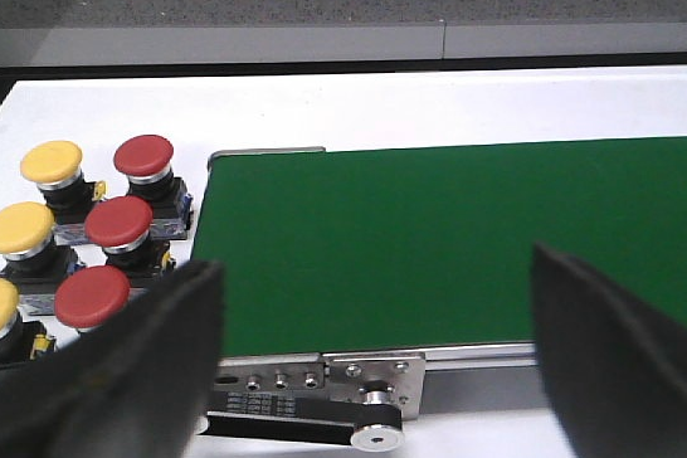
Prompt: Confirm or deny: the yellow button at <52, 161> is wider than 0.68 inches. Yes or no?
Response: yes

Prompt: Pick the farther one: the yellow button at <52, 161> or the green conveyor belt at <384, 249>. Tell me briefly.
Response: The yellow button.

